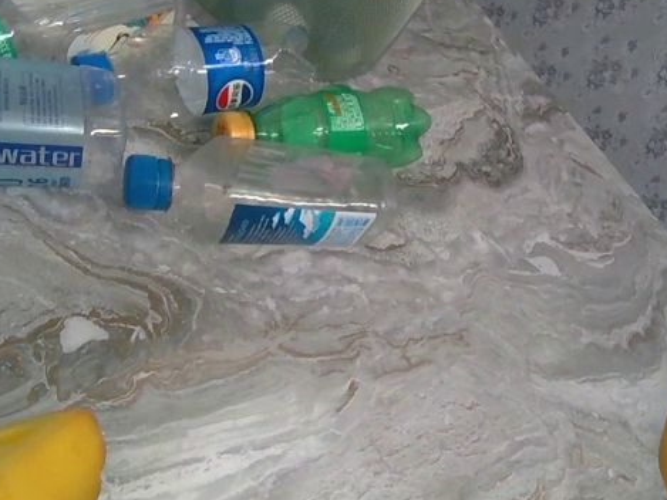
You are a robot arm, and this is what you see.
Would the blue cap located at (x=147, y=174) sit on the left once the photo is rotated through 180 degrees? no
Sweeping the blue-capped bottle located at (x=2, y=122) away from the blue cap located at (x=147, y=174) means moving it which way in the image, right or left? left
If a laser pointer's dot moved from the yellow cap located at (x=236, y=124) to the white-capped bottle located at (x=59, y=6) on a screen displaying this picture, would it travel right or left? left
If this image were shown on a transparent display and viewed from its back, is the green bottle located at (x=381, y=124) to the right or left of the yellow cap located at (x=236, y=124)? left
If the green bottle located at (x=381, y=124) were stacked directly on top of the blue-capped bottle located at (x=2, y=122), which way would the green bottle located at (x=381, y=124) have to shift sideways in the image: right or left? left
